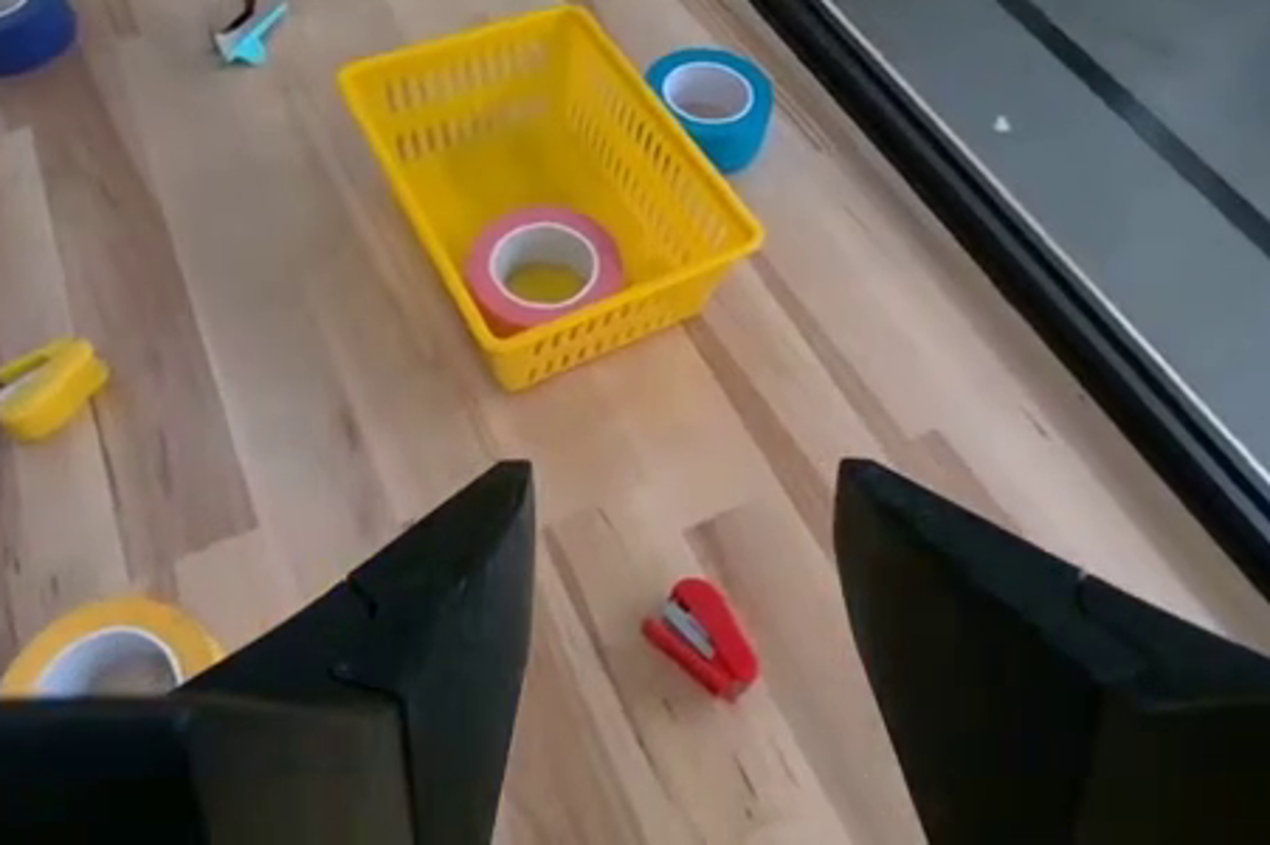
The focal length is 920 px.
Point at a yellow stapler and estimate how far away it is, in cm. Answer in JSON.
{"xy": [40, 390], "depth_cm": 31.9}
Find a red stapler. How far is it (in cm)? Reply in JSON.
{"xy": [696, 635], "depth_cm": 29.7}
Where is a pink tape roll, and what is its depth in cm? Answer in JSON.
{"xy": [542, 238], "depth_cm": 37.3}
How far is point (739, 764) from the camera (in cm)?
28.7
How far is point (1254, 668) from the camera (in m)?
0.060
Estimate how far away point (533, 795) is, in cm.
27.7
